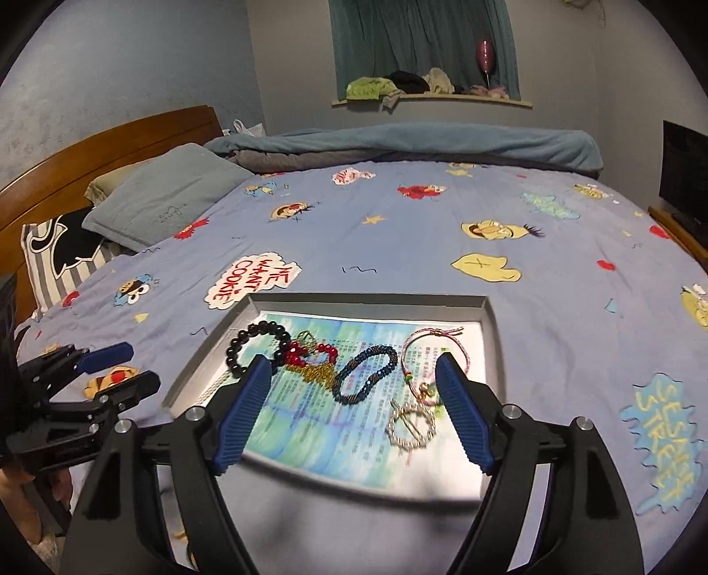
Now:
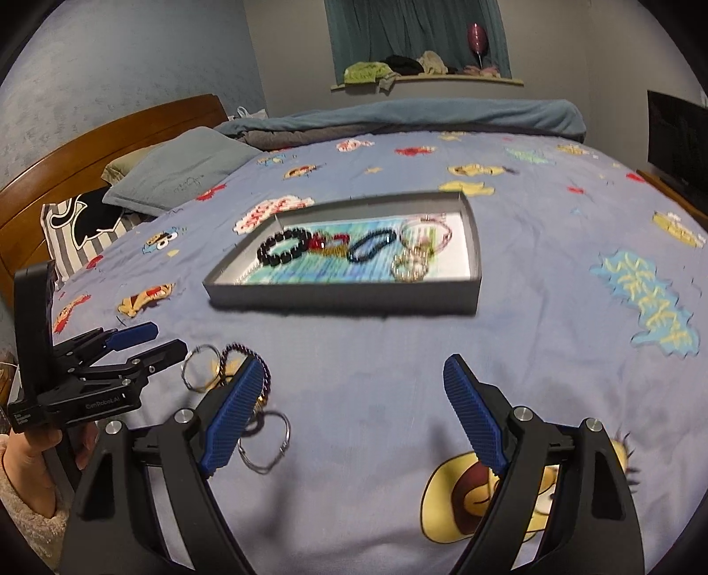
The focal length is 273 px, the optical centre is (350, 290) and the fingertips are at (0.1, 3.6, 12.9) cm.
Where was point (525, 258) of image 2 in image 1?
[556, 406]
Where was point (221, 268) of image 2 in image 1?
[183, 381]
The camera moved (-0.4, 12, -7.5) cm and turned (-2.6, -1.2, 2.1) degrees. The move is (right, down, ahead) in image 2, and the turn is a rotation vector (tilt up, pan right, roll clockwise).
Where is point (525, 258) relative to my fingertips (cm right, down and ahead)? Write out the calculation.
In image 1: (556, 406)
Lens distortion: too large to triangulate
Depth ≈ 24.2 cm
Right of the camera ≈ 18.3 cm
Down from the camera ≈ -3.3 cm
From the fingertips = (right, down, depth) − fingertips = (18.3, -3.3, 24.2) − (0.1, 3.6, 12.9) = (18.2, -6.9, 11.3) cm
If I closed now, would that point be between the fingertips? no
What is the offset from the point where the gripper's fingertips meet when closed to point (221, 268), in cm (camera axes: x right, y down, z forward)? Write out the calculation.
In image 1: (183, 381)
Lens distortion: too large to triangulate
Depth ≈ 32.5 cm
Right of the camera ≈ -16.7 cm
Down from the camera ≈ -2.8 cm
From the fingertips = (right, down, depth) − fingertips = (-16.7, -2.8, 32.5) − (0.1, 3.6, 12.9) = (-16.8, -6.4, 19.6) cm
If I closed now, would that point be between the fingertips? no
